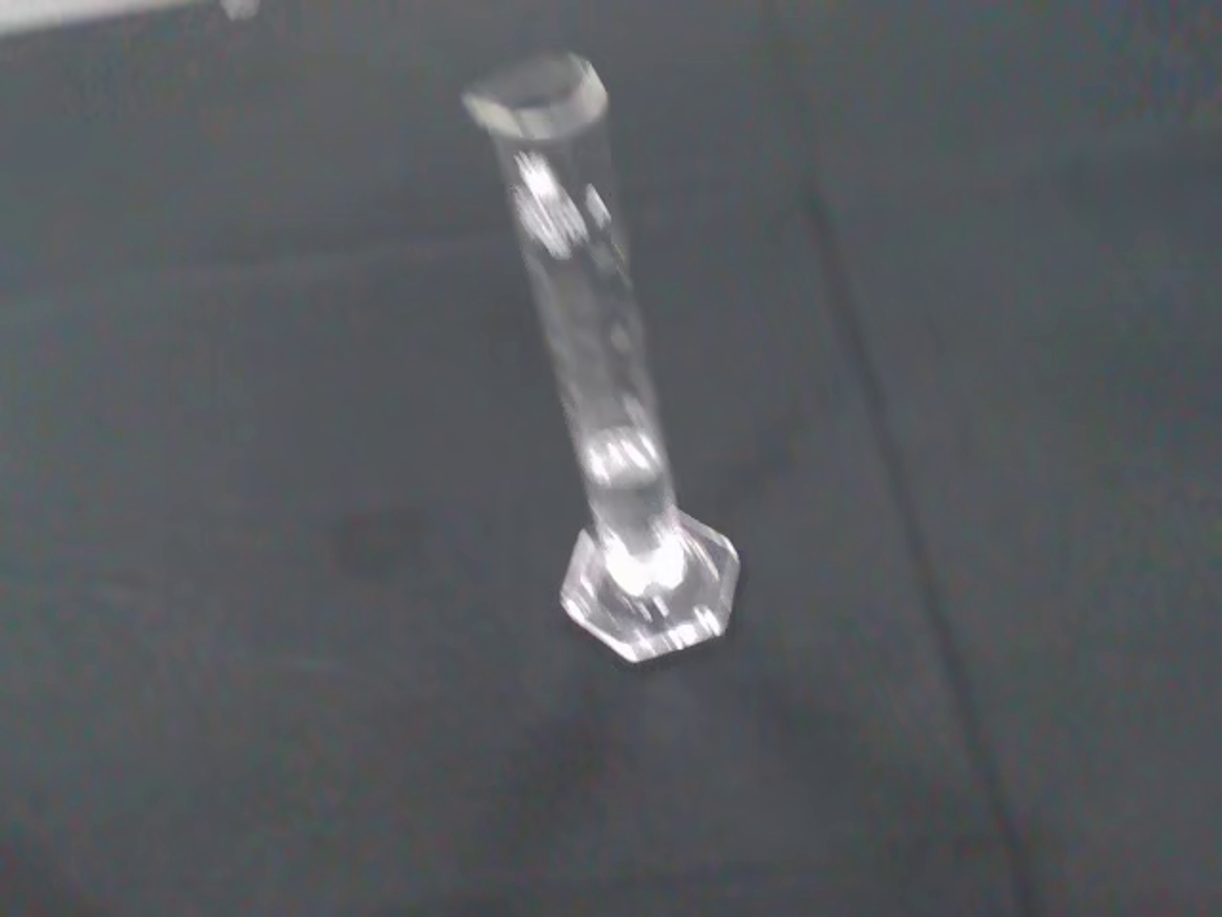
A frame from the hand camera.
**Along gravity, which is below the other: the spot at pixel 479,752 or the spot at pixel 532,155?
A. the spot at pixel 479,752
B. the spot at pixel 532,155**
A

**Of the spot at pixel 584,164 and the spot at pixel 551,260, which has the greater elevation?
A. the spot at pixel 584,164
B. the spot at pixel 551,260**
A

